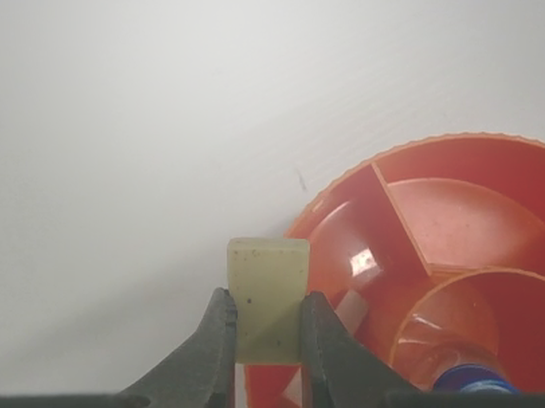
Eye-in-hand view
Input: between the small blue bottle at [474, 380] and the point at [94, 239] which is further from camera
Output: The point at [94, 239]
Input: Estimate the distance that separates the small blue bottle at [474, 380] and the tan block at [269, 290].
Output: 58 mm
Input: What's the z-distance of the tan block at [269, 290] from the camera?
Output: 140 mm
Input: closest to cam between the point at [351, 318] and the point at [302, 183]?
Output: The point at [351, 318]
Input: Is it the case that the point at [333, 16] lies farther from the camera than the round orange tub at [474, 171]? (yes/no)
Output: Yes
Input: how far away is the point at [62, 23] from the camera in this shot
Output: 292 mm
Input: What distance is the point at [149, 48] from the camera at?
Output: 287 mm
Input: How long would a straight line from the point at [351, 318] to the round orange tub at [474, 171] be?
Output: 78 mm
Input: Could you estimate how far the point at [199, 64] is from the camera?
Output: 283 mm
